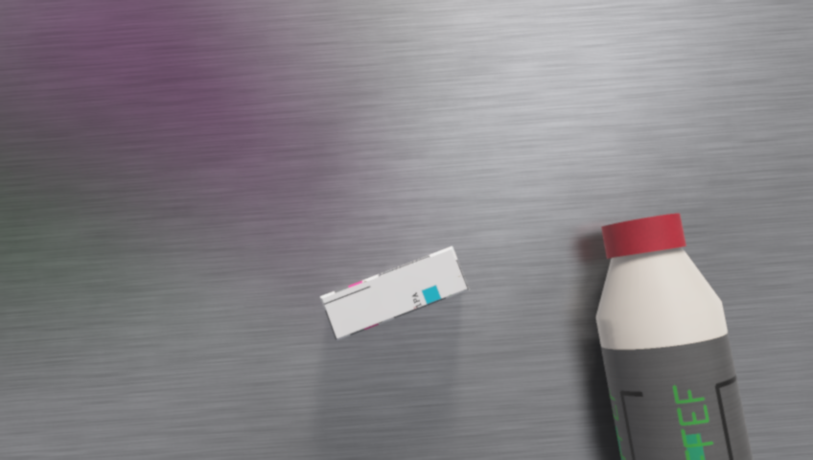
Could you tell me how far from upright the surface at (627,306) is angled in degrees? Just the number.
38
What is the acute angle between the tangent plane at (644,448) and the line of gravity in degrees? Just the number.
36
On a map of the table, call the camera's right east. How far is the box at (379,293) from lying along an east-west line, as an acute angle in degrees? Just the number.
21
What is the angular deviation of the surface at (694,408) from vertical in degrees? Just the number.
86
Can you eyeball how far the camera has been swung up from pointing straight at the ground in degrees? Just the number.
5
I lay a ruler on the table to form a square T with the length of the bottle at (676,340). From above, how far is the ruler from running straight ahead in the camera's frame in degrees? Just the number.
81
